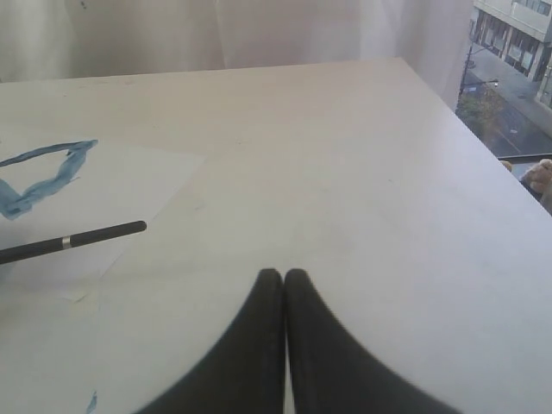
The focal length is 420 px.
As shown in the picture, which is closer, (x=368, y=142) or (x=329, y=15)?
(x=368, y=142)

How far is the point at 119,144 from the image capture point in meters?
0.518

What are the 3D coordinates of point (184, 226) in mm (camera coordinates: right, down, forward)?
(-83, 35, 387)

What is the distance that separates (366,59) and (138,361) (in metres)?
0.607

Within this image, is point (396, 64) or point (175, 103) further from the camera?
point (396, 64)

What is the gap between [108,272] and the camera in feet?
1.130

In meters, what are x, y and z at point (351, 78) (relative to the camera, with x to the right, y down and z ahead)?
(0.117, -0.169, 0.659)

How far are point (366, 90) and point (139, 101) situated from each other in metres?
0.331

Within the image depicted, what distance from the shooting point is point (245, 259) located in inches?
13.73

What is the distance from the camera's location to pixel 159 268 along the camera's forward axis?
34.5cm

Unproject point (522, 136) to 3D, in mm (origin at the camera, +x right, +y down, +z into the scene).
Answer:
(1119, -235, 1948)

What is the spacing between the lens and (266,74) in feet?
2.275

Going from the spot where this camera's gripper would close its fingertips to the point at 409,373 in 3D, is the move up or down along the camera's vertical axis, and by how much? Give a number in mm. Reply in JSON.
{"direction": "down", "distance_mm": 80}

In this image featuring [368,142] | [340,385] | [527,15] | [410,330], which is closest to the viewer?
[340,385]

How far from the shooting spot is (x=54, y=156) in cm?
50.2

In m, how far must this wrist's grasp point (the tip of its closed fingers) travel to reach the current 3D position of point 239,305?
0.199

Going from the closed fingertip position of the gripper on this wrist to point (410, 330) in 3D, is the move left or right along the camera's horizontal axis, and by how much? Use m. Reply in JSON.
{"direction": "right", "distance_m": 0.089}

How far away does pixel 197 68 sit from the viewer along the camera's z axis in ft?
2.555

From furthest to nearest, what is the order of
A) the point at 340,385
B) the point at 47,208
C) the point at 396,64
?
the point at 396,64 → the point at 47,208 → the point at 340,385

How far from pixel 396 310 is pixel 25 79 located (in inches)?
30.70

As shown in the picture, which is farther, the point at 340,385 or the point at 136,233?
the point at 136,233

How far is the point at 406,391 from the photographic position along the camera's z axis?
2.49 inches

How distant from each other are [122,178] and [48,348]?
206mm

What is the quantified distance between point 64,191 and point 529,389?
1.409 feet

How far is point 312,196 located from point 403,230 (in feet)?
0.304

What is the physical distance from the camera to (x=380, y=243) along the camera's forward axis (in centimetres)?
35.6

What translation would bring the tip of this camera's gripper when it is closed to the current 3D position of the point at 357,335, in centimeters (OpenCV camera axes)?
(5.3, 6.5, 16.5)
